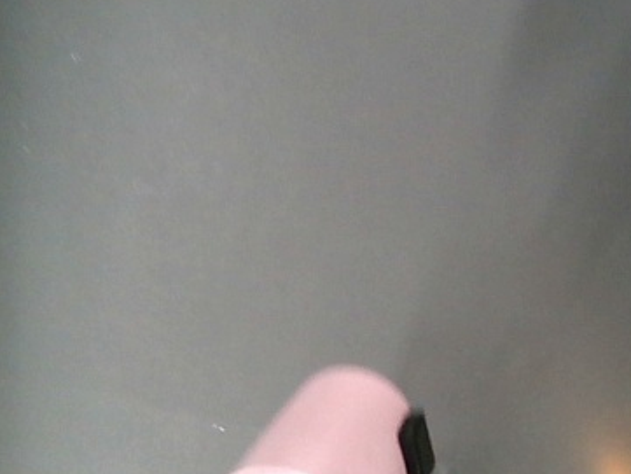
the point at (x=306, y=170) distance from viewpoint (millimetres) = 623
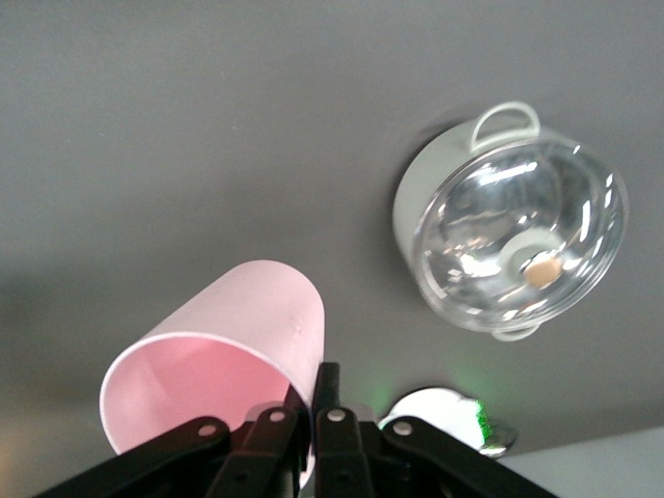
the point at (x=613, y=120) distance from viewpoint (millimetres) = 527
